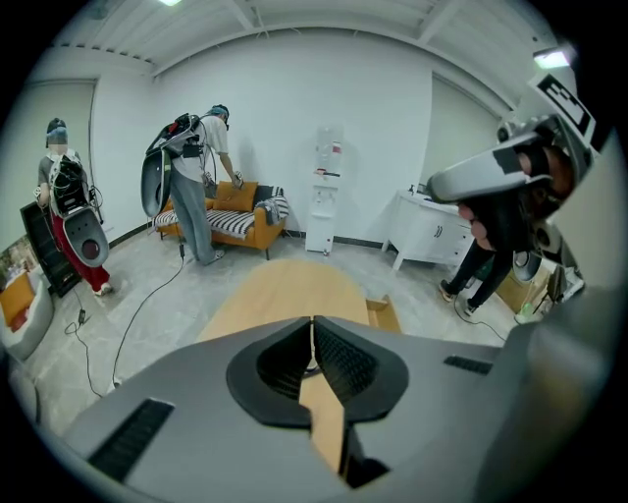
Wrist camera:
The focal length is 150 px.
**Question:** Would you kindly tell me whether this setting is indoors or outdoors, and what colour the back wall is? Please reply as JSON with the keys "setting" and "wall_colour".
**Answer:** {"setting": "indoors", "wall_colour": "white"}

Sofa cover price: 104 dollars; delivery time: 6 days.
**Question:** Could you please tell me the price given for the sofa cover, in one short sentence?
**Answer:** The sofa cover costs 104 dollars.

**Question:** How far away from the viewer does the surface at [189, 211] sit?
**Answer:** about 3.0 ft

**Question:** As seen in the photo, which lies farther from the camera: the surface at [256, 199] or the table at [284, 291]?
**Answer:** the surface at [256, 199]

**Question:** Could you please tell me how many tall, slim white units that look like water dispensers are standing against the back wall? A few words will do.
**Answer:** Just one

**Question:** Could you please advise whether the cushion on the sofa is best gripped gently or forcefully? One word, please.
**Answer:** Gently

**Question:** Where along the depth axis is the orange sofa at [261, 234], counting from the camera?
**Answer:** about 4.0 ft

